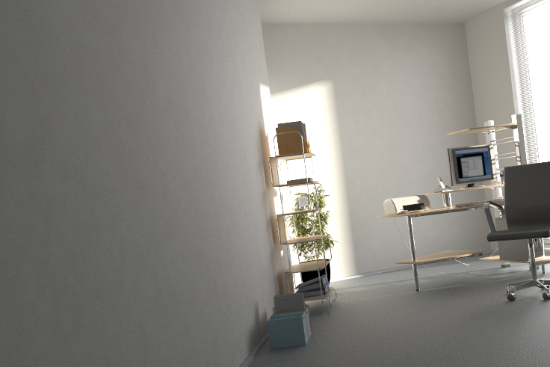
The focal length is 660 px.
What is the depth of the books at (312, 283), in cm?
594.6
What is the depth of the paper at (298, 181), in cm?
602.8
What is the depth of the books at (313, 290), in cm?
594.7
